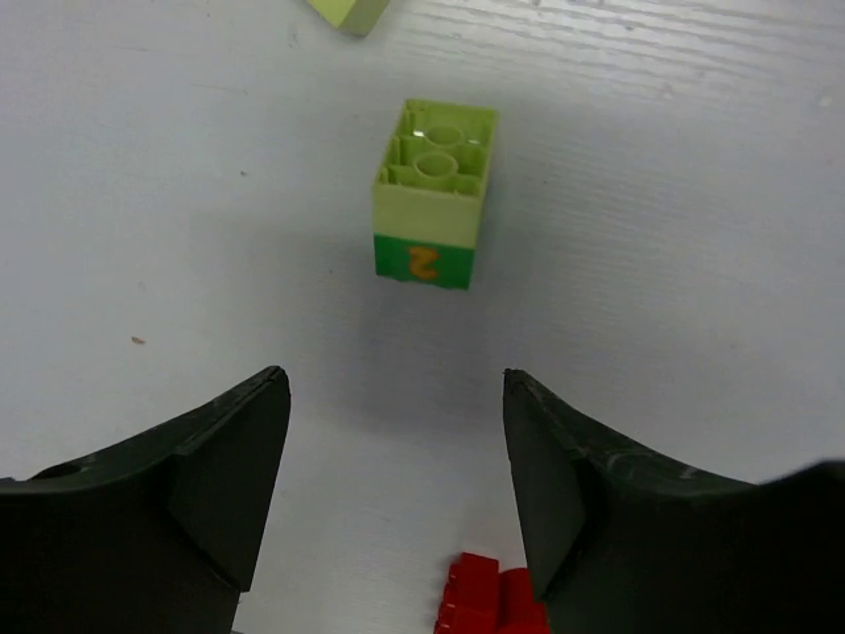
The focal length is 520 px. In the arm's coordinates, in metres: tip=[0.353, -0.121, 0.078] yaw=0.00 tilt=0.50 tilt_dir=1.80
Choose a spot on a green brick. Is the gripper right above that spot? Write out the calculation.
Green brick: pixel (405, 260)
Where the gripper would land: (420, 302)
Offset right in the image ≈ -0.001 m
Offset up in the image ≈ 0.027 m
Image right, in the arm's axes = (cos(yaw), sin(yaw)) = (cos(0.00), sin(0.00)) = (1.000, 0.000)
Image up, in the arm's axes = (-sin(yaw), cos(yaw)) = (0.000, 1.000)
Move = offset right * image right + offset up * image up = -0.001 * (1.000, 0.000) + 0.027 * (0.000, 1.000) = (-0.001, 0.027) m
Target = tip + move = (0.353, -0.121) + (-0.001, 0.027) = (0.352, -0.094) m
Length of the move = sqrt((-0.001)^2 + 0.027^2) = 0.027 m
Lined up (within 0.02 m)? 0.027 >= 0.02, so no
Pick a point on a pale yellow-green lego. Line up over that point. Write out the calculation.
Pale yellow-green lego: pixel (359, 23)
Where the gripper would land: (420, 302)
Offset right in the image ≈ -0.016 m
Offset up in the image ≈ 0.096 m
Image right, in the arm's axes = (cos(yaw), sin(yaw)) = (cos(0.00), sin(0.00)) = (1.000, 0.000)
Image up, in the arm's axes = (-sin(yaw), cos(yaw)) = (0.000, 1.000)
Move = offset right * image right + offset up * image up = -0.016 * (1.000, 0.000) + 0.096 * (0.000, 1.000) = (-0.016, 0.096) m
Target = tip + move = (0.353, -0.121) + (-0.016, 0.096) = (0.337, -0.025) m
Length of the move = sqrt((-0.016)^2 + 0.096^2) = 0.097 m
Lined up before the move (within 0.02 m)? 0.097 >= 0.02, so no
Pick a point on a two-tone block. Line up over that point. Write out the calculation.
Two-tone block: pixel (429, 188)
Where the gripper would land: (420, 302)
Offset right in the image ≈ 0.008 m
Offset up in the image ≈ 0.051 m
Image right, in the arm's axes = (cos(yaw), sin(yaw)) = (cos(0.00), sin(0.00)) = (1.000, 0.000)
Image up, in the arm's axes = (-sin(yaw), cos(yaw)) = (0.000, 1.000)
Move = offset right * image right + offset up * image up = 0.008 * (1.000, 0.000) + 0.051 * (0.000, 1.000) = (0.008, 0.051) m
Target = tip + move = (0.353, -0.121) + (0.008, 0.051) = (0.361, -0.070) m
Length of the move = sqrt(0.008^2 + 0.051^2) = 0.052 m
Lined up before the move (within 0.02 m)? 0.052 >= 0.02, so no
